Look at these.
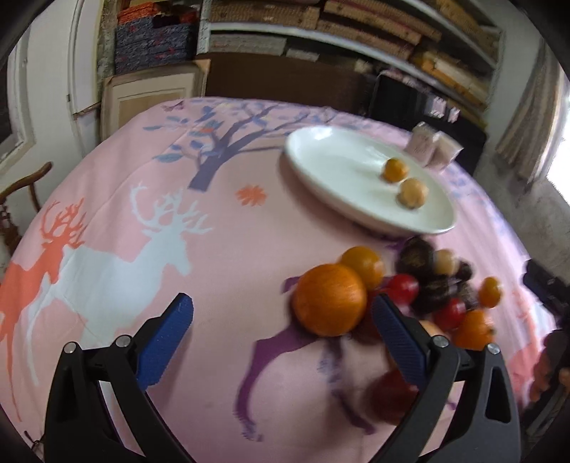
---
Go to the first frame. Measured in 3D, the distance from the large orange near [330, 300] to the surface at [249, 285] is 6.5cm.
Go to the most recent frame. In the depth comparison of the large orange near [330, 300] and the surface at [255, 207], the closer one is the large orange near [330, 300].
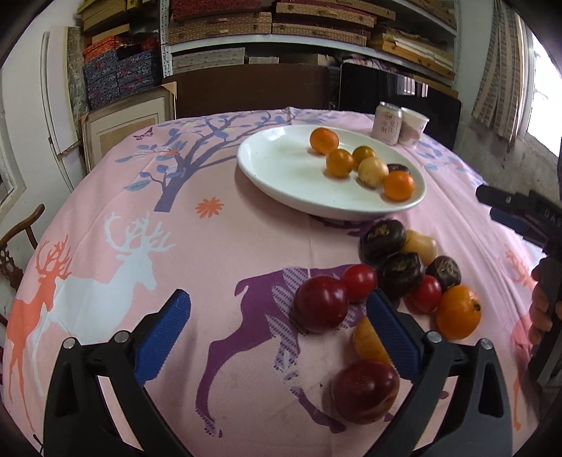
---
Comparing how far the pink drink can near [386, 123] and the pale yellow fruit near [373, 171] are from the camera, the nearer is the pale yellow fruit.
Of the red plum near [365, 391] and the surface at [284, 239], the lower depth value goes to the red plum near [365, 391].
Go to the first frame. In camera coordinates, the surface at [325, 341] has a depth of 13.6cm.
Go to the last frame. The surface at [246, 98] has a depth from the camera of 96.7cm.
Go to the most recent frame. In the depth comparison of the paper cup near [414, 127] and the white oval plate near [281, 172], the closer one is the white oval plate.
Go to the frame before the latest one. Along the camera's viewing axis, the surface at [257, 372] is 11.6cm out.
